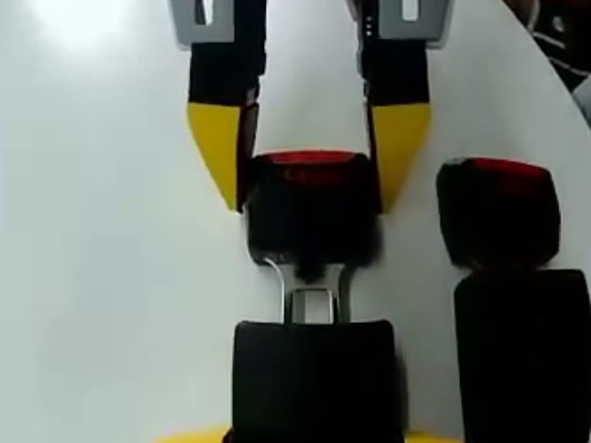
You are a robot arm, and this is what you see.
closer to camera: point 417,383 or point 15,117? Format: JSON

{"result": "point 417,383"}

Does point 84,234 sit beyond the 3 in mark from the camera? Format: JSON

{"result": true}

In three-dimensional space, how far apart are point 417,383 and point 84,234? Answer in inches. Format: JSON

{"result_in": 6.2}

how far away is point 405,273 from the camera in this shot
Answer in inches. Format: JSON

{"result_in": 5.6}

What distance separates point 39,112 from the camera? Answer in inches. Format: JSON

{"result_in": 8.4}

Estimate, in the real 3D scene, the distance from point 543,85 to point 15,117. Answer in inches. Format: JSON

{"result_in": 14.9}

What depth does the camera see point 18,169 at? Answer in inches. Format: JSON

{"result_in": 7.3}

